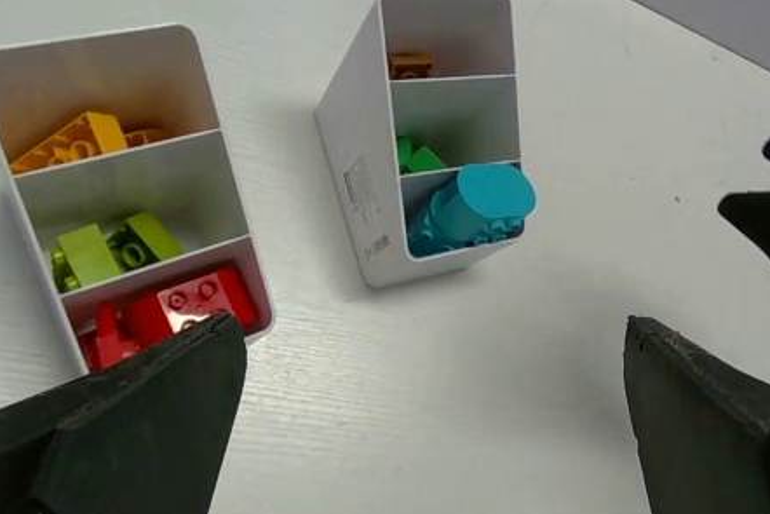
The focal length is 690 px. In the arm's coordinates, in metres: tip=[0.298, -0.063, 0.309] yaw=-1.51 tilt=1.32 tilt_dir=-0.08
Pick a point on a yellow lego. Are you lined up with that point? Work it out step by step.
Yellow lego: at (94, 133)
Going straight down, the gripper lands at: (191, 459)
Offset right in the picture ≈ -0.082 m
Offset up in the picture ≈ 0.143 m
Picture right, in the arm's axes = (cos(yaw), sin(yaw)) = (cos(-1.51), sin(-1.51)) = (0.061, -0.998)
Picture up, in the arm's axes = (-sin(yaw), cos(yaw)) = (0.998, 0.061)
Move = offset right × picture right + offset up × picture up = -0.082 × (0.061, -0.998) + 0.143 × (0.998, 0.061) = (0.138, 0.091) m
Goal = tip + move = (0.298, -0.063) + (0.138, 0.091) = (0.436, 0.028) m
Distance to move = √(0.138² + 0.091²) = 0.165 m
Lined up (within 0.02 m)? 0.165 ≥ 0.02, so no
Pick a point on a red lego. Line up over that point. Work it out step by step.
Red lego: at (161, 312)
Going straight down, the gripper lands at: (191, 459)
Offset right in the picture ≈ -0.035 m
Offset up in the picture ≈ 0.062 m
Picture right, in the arm's axes = (cos(yaw), sin(yaw)) = (cos(-1.51), sin(-1.51)) = (0.061, -0.998)
Picture up, in the arm's axes = (-sin(yaw), cos(yaw)) = (0.998, 0.061)
Move = offset right × picture right + offset up × picture up = -0.035 × (0.061, -0.998) + 0.062 × (0.998, 0.061) = (0.060, 0.039) m
Goal = tip + move = (0.298, -0.063) + (0.060, 0.039) = (0.358, -0.024) m
Distance to move = √(0.060² + 0.039²) = 0.072 m
Lined up already (within 0.02 m)? 0.072 ≥ 0.02, so no
